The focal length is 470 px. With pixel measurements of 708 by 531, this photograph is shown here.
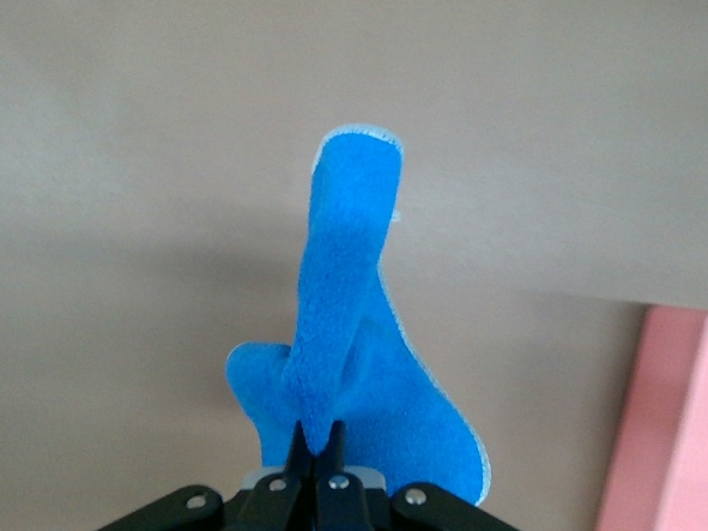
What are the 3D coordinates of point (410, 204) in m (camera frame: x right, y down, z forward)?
(0.061, -0.066, 0.507)

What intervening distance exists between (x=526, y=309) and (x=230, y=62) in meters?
0.420

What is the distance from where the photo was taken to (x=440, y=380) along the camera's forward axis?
0.523 m

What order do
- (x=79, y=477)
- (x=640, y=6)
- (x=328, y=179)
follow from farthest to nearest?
(x=79, y=477) > (x=640, y=6) > (x=328, y=179)

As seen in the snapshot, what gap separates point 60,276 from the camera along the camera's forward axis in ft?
1.688

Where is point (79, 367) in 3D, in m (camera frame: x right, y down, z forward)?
(-0.315, 0.117, 0.524)

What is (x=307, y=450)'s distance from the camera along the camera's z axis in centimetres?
13.5

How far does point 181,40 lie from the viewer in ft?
1.622

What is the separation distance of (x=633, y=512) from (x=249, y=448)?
0.416 metres

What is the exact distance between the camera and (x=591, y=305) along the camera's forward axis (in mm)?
515

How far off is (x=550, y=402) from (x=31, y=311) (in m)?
0.599

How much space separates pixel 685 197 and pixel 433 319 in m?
0.306

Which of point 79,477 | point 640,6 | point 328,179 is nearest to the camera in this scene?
point 328,179

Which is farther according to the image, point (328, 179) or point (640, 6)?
point (640, 6)

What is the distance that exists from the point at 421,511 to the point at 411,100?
1.513 feet

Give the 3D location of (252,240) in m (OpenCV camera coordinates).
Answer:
(-0.112, -0.028, 0.511)

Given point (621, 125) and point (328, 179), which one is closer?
point (328, 179)

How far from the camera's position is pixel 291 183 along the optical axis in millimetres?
506

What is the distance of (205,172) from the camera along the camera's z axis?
0.505 metres

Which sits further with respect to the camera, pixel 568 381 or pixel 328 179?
pixel 568 381

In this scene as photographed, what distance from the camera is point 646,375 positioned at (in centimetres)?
49.9

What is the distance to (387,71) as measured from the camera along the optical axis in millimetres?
496

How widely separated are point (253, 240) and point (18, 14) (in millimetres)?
345
